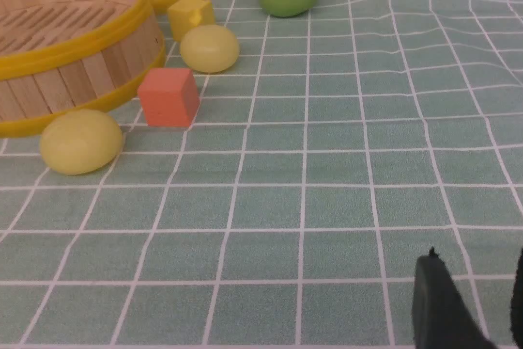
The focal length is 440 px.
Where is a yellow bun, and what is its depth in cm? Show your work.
Position in the image: (81, 141)
Opposite edges: (67, 113), (94, 170)
Span in the image = sqrt((94 - 67)^2 + (170 - 113)^2) = 63 px
Actual span: about 4.7 cm
Distance from the camera = focal length * actual span / span in the image = 440 * 4.7 / 63 = 32.8 cm
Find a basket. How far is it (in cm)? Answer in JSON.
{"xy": [60, 62], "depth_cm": 34.6}
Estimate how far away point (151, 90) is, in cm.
35.0
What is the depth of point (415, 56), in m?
0.42
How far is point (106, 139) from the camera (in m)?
0.33
